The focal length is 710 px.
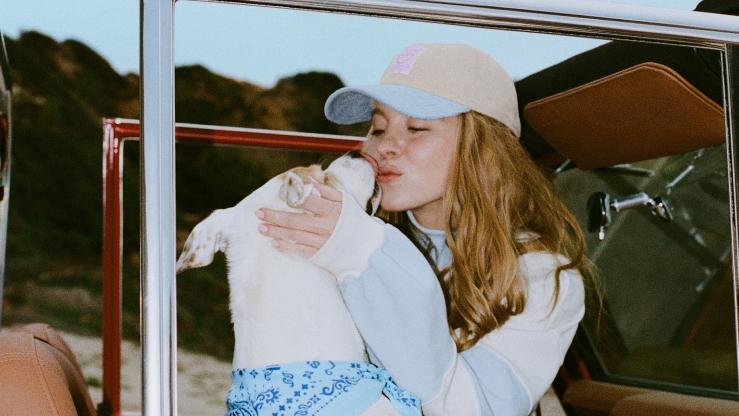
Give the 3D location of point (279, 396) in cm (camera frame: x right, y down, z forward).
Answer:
(-11, 23, 89)

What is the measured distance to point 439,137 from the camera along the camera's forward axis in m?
1.04

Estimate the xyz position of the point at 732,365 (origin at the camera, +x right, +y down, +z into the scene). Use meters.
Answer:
(1.05, 0.45, 2.06)

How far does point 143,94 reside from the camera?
0.73 m

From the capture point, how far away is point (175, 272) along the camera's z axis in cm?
74

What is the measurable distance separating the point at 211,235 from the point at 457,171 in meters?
0.37

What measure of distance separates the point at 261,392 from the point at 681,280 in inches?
106

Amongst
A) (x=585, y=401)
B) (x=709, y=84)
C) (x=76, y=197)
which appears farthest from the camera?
(x=76, y=197)

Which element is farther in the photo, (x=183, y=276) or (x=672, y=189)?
(x=672, y=189)

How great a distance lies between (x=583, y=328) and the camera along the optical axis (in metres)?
1.80

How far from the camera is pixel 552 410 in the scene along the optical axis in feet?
5.69

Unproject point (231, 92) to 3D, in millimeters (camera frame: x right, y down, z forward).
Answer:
(-1438, -1198, 7430)

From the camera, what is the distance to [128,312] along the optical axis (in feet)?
22.3

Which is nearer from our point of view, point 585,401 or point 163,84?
point 163,84

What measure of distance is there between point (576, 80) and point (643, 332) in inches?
73.9

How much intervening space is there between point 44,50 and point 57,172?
166 centimetres

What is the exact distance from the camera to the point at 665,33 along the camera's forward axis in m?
0.85

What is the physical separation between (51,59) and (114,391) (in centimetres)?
901

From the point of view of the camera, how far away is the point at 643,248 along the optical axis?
8.79 ft

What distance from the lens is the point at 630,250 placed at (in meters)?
2.54

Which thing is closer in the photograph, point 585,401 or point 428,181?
point 428,181

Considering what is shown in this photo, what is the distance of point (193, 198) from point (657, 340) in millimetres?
1988

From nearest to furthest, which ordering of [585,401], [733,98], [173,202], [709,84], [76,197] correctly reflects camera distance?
[173,202], [733,98], [709,84], [585,401], [76,197]
